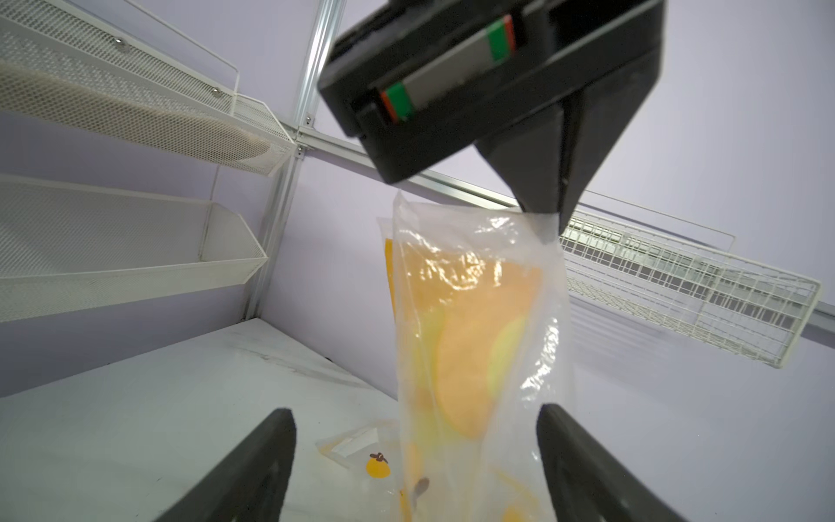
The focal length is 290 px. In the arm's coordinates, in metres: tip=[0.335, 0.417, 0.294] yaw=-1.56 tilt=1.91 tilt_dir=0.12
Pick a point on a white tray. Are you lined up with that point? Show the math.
White tray: at (82, 77)
Going straight down, the gripper lands at: (413, 421)
Offset right in the image ≈ -0.292 m
Offset up in the image ≈ 0.147 m
Image right, in the arm's axes = (cos(yaw), sin(yaw)) = (cos(-1.56), sin(-1.56)) = (0.011, -1.000)
Image up, in the arm's axes = (-sin(yaw), cos(yaw)) = (1.000, 0.011)
Move = offset right × image right + offset up × image up = -0.292 × (0.011, -1.000) + 0.147 × (1.000, 0.011) = (0.144, 0.294) m
New position = tip + move = (0.335, 0.417) + (0.144, 0.294) = (0.479, 0.711) m
Length of the move = √(0.144² + 0.294²) = 0.327 m
Lined up (within 0.02 m)? 0.327 ≥ 0.02, so no
